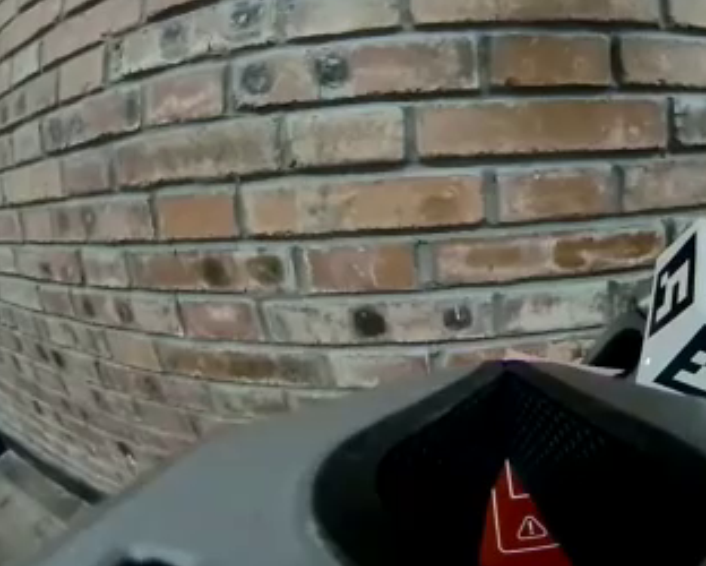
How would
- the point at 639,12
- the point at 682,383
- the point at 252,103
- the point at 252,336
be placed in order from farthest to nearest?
the point at 252,336, the point at 252,103, the point at 639,12, the point at 682,383

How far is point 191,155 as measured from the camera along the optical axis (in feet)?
1.15

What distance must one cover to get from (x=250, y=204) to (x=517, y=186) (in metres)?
0.26

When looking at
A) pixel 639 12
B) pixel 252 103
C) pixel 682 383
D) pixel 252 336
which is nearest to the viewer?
pixel 682 383

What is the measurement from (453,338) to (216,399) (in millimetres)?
329

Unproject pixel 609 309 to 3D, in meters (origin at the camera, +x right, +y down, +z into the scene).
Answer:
(0.245, 0.038, 0.276)

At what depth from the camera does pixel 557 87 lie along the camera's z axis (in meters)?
0.21

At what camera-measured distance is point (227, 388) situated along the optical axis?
464mm

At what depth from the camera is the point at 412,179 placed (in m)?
0.29

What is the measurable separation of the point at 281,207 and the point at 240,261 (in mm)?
79

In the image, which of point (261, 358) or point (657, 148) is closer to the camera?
point (657, 148)

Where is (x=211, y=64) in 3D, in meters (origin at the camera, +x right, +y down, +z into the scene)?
(-0.155, -0.201, 0.309)

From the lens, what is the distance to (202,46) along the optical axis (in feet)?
1.00

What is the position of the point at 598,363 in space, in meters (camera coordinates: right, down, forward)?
(0.193, 0.078, 0.237)

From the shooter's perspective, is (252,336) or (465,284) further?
(252,336)

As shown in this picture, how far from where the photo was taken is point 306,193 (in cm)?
32.4

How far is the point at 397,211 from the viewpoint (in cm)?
30.3

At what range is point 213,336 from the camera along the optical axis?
433 mm

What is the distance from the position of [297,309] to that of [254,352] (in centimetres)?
8.9

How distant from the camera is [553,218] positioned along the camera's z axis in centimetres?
26.0

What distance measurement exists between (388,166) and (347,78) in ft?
0.28

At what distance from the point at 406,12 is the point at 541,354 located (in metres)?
0.35
